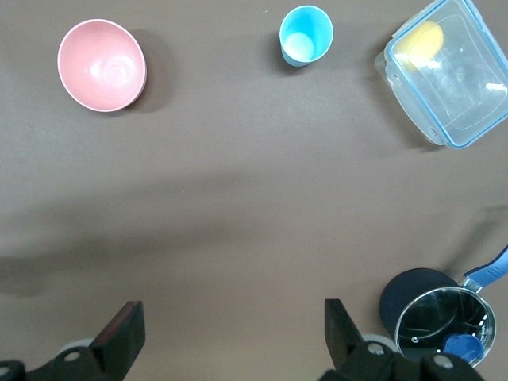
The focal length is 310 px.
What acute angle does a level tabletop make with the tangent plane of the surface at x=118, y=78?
1°
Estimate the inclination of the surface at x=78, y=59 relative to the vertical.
40°
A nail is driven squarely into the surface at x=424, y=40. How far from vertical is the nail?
9°
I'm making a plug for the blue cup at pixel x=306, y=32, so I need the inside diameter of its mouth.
7 centimeters
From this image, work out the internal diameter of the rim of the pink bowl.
13 centimeters
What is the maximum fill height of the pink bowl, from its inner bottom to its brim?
4 centimeters
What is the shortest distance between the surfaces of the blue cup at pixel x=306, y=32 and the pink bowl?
21 centimeters
